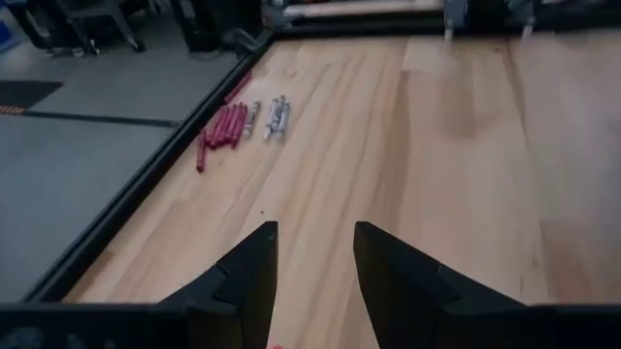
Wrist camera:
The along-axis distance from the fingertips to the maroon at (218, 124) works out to 353 mm.
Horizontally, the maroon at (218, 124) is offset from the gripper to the left.
